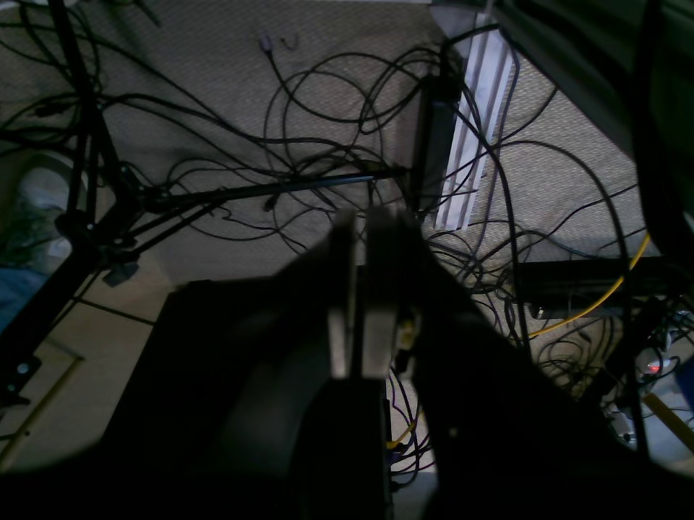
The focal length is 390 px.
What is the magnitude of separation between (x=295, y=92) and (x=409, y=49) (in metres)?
0.189

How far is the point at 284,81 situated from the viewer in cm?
62.9

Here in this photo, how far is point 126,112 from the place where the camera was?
0.692 m

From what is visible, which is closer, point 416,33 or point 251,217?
point 416,33

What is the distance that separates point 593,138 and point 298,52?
53.4cm

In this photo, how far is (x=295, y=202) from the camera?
783mm

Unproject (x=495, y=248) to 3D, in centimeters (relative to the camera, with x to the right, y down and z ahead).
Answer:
(32.6, -2.4, 84.4)

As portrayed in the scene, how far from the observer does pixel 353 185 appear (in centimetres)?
73.6

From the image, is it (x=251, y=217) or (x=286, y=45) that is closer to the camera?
(x=286, y=45)

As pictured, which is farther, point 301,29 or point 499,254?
point 499,254

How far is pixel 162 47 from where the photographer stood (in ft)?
2.022

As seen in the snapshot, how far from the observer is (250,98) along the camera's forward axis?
0.653 metres

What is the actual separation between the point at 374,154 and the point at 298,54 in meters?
0.199

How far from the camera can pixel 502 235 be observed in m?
0.827

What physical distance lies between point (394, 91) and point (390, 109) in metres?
0.029

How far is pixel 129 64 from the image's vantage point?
0.639m

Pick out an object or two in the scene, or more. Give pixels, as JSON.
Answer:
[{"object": "black tripod", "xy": [100, 217]}]

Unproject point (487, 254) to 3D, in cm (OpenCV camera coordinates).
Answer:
(31.3, -1.2, 85.6)
